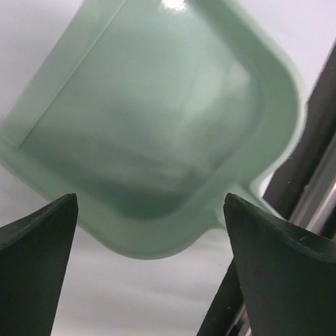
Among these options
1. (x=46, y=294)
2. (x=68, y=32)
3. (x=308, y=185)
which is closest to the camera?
(x=46, y=294)

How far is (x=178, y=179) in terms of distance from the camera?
0.570 feet

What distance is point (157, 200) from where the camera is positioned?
179mm

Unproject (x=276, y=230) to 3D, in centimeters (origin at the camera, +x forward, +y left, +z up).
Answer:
(9.5, -3.7, -2.1)

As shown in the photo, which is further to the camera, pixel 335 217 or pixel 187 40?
pixel 335 217

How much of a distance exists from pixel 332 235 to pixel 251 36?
0.148m

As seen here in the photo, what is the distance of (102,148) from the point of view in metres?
0.161

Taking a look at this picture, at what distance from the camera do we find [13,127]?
15.2cm

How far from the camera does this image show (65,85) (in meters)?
0.146

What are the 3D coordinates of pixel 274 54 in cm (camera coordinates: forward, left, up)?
(14.8, -5.6, 6.0)

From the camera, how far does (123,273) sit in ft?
0.661

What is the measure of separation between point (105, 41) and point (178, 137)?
65 millimetres

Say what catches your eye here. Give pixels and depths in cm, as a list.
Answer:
- mint dustpan (157,126): 16.0 cm

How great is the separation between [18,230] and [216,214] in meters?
0.114

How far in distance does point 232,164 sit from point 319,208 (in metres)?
0.076

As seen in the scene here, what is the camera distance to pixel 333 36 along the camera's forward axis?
15.2cm

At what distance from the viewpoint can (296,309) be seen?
0.254 feet

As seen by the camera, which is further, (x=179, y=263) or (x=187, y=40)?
(x=179, y=263)
